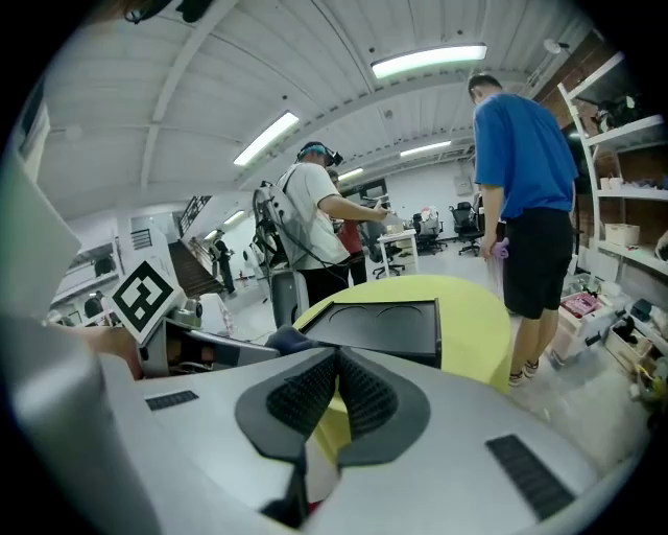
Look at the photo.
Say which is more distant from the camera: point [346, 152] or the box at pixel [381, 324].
point [346, 152]
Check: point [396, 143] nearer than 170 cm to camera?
Nope
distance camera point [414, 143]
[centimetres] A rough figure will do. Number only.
314
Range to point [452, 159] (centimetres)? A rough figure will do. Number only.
382
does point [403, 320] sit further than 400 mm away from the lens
Nope
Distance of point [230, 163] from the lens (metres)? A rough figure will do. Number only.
2.36
